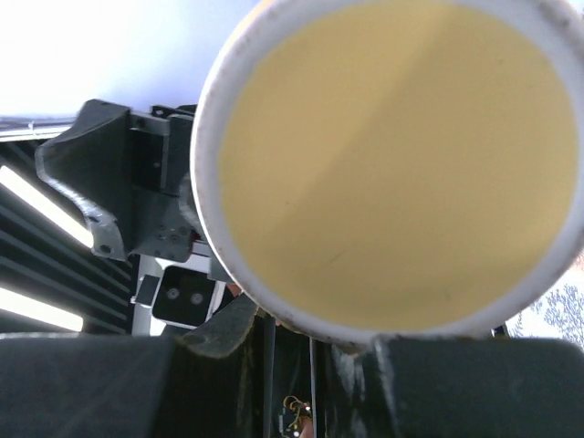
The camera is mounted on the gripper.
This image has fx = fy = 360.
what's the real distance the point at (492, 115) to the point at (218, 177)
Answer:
approx 5.7 cm
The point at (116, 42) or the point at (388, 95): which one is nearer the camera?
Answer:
The point at (388, 95), it seems.
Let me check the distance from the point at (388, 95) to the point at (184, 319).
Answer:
My estimate is 24.4 cm.
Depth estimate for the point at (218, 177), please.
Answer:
About 7.7 cm.
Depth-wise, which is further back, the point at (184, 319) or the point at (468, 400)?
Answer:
The point at (184, 319) is farther.
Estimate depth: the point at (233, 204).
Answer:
Around 7.7 cm.
